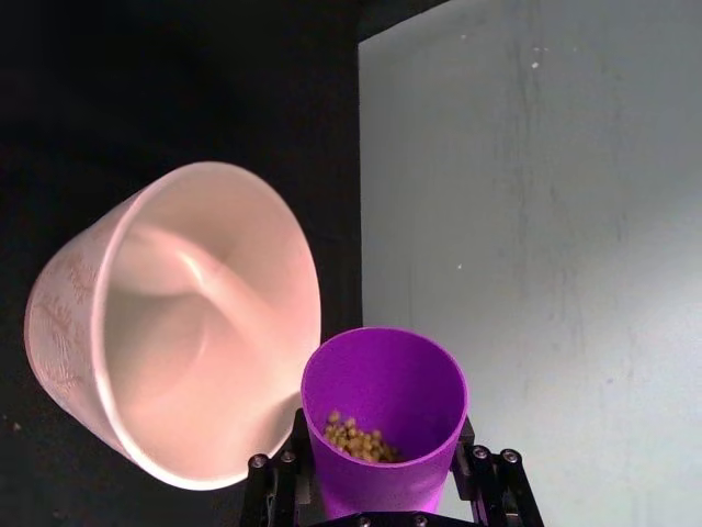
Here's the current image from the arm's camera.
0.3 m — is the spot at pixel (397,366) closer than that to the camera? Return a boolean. True
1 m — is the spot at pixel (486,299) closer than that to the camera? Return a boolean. True
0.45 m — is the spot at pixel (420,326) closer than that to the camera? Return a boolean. False
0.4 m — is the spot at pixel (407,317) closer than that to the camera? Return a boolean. False
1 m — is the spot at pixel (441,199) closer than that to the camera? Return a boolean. True
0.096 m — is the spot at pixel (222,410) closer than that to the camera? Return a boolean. False
